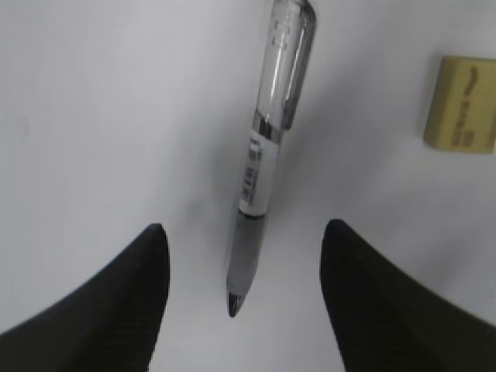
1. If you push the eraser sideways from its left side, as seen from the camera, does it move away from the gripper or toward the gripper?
away from the gripper
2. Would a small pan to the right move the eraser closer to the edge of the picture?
no
